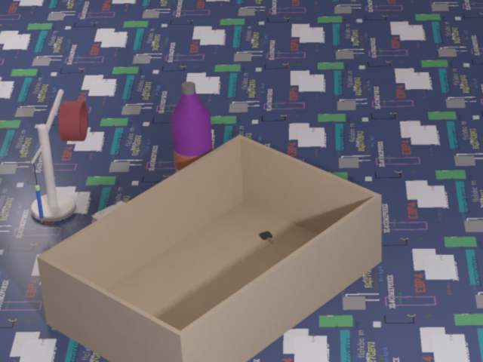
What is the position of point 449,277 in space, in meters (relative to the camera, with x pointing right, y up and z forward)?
(0.436, -0.204, 3.132)

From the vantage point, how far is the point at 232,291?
3.122 metres

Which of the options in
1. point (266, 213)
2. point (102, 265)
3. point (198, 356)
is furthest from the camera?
point (266, 213)

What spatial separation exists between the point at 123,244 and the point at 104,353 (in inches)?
11.13

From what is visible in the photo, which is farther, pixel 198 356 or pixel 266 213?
pixel 266 213

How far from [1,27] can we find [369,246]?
155.8 cm

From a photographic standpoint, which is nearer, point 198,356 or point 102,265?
point 198,356

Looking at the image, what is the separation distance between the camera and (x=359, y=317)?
3.032m

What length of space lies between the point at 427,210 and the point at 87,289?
2.824ft

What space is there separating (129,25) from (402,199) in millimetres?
1165

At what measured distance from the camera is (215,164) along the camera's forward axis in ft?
10.788

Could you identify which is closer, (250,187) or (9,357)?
(9,357)

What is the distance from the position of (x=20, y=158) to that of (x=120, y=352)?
86.3 cm

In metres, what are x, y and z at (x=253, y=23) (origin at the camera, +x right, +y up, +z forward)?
(0.033, 0.443, 4.179)

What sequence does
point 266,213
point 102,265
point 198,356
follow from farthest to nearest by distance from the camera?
point 266,213 > point 102,265 > point 198,356

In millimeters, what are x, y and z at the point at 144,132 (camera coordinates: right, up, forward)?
(-240, 121, 3698)

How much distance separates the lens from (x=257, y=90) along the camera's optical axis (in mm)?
3853

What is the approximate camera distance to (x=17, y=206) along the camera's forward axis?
3442mm

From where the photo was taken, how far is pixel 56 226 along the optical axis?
3.363 meters

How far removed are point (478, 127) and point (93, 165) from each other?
0.942 metres

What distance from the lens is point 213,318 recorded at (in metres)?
2.798

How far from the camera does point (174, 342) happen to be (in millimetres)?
2759

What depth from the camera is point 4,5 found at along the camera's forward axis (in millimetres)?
4349
